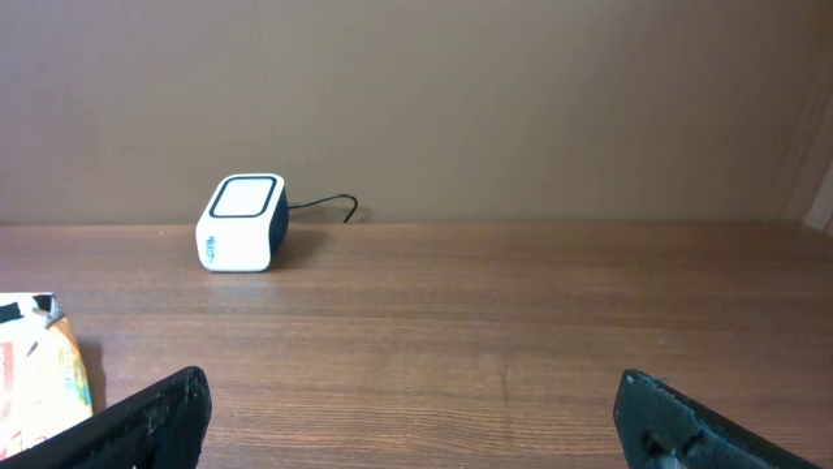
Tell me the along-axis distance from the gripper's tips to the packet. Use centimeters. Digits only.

14.1

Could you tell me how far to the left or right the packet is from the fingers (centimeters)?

25.0 left

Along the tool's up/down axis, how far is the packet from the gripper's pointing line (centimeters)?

14.3 down

